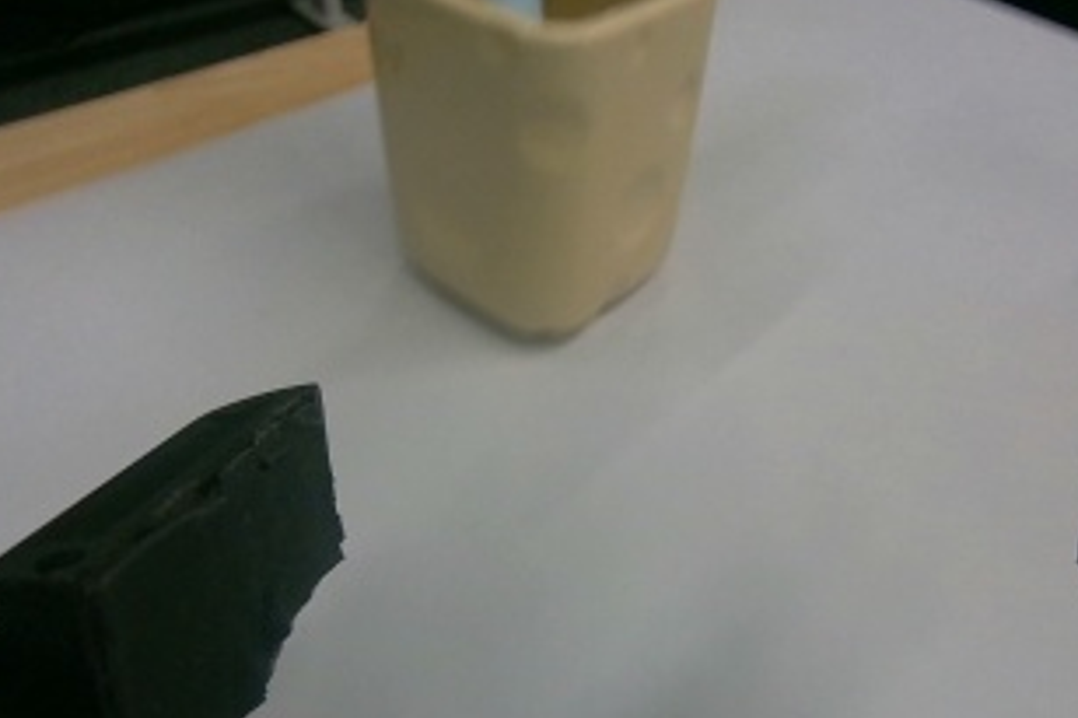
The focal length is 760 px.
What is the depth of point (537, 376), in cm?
25.6
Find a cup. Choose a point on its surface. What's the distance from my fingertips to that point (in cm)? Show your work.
Where the fingertips would meet: pixel (706, 433), depth ≈ 11.2 cm
Cup: pixel (540, 134), depth ≈ 20.2 cm
Forward = object depth - fingertip depth = 20.2 - 11.2 = 9.0 cm
Right of the fingertips ≈ -3.5 cm
Down from the fingertips ≈ -7.4 cm
Total distance = sqrt(forward^2 + right^2 + down^2) = sqrt(9.0^2 + (-3.5)^2 + (-7.4)^2) = 12.2 cm
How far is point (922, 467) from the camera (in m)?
0.251
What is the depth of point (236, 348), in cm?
24.7
